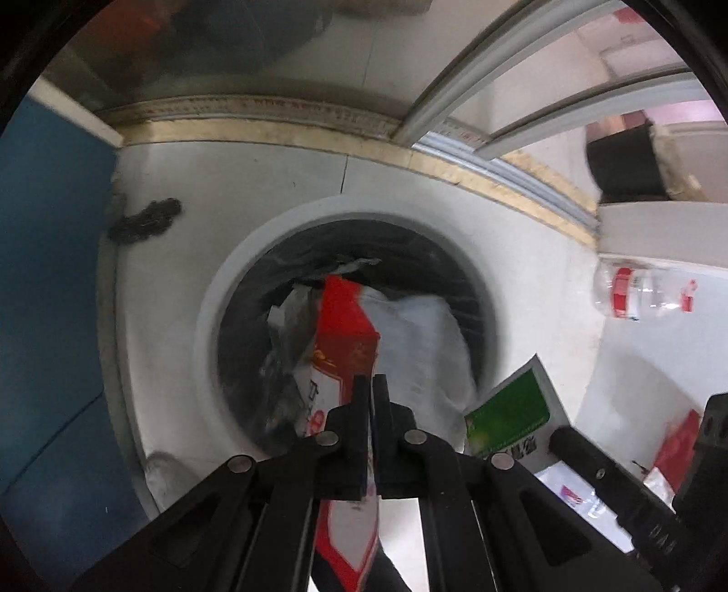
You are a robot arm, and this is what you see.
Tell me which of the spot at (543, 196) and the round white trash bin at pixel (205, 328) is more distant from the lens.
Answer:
spot at (543, 196)
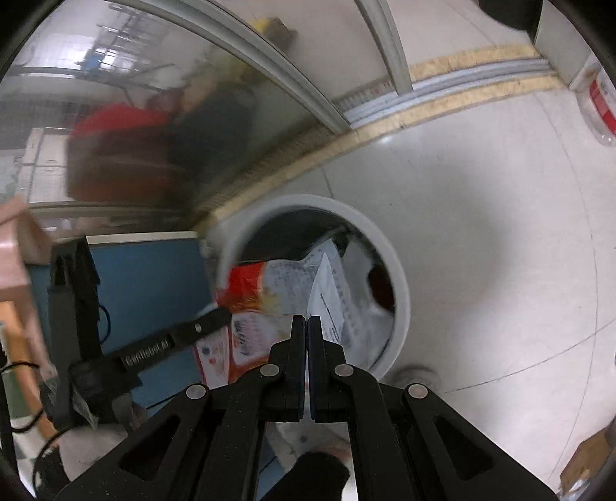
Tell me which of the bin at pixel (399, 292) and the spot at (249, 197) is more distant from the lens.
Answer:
spot at (249, 197)
